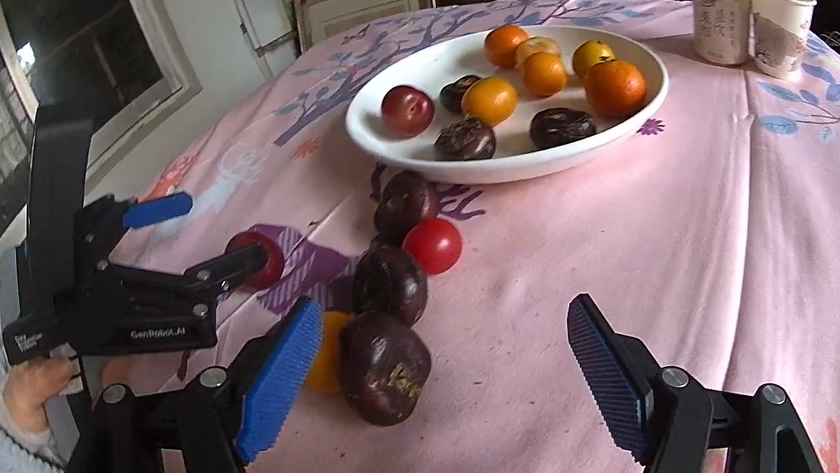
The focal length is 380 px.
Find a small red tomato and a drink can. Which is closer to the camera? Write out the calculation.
Small red tomato: pixel (433, 244), depth ≈ 19.0 cm
Drink can: pixel (720, 19), depth ≈ 26.5 cm
Depths: 19.0 < 26.5
Closer to the camera: small red tomato
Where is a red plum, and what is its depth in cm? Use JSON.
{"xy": [274, 262], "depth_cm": 21.9}
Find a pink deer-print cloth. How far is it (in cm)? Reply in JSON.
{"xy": [722, 243], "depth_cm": 16.0}
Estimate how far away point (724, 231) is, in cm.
16.4
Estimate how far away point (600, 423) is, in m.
0.119
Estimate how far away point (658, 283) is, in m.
0.158
